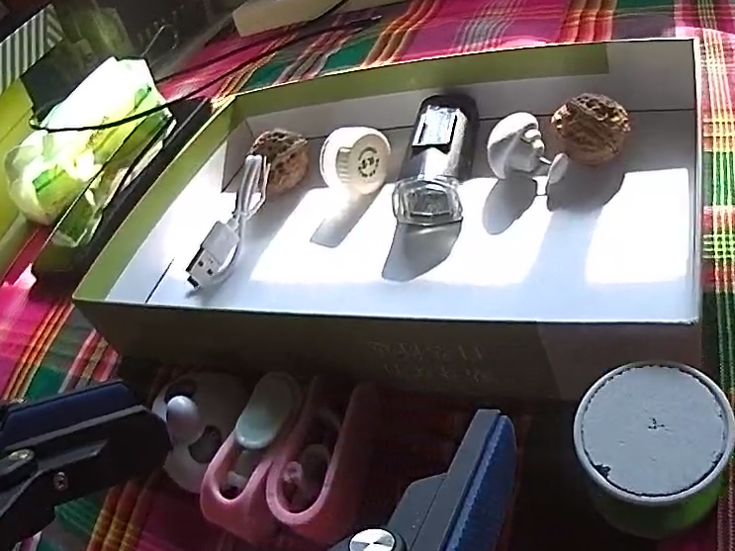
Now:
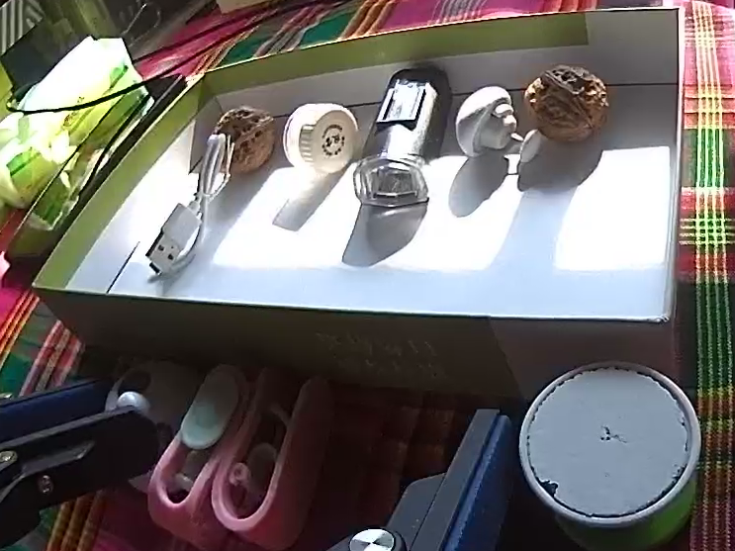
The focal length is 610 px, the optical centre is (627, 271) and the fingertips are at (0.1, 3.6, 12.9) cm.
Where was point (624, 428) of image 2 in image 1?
[668, 418]
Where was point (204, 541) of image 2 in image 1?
[254, 536]
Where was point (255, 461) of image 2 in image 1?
[308, 460]
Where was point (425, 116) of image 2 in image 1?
[458, 140]
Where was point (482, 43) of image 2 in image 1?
[508, 71]
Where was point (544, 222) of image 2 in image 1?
[573, 238]
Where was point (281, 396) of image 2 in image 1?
[331, 400]
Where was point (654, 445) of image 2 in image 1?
[695, 434]
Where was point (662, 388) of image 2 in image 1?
[700, 383]
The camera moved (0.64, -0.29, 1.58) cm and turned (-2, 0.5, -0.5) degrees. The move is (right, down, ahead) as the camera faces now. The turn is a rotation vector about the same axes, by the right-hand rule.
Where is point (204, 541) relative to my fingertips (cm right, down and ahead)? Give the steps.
Match in image 1: (254, 536)
Lens distortion: too large to triangulate
Depth by eye ≈ 11.5 cm
Right of the camera ≈ -10.7 cm
Down from the camera ≈ 6.8 cm
From the fingertips = (right, down, depth) − fingertips = (-10.7, 6.8, 11.5) − (0.1, 3.6, 12.9) = (-10.8, 3.2, -1.4) cm
Between the fingers? no
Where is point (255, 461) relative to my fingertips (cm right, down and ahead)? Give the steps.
Match in image 1: (308, 460)
Lens distortion: too large to triangulate
Depth by eye ≈ 13.0 cm
Right of the camera ≈ -9.5 cm
Down from the camera ≈ 4.9 cm
From the fingertips = (right, down, depth) − fingertips = (-9.5, 4.9, 13.0) − (0.1, 3.6, 12.9) = (-9.6, 1.3, 0.1) cm
Between the fingers? no
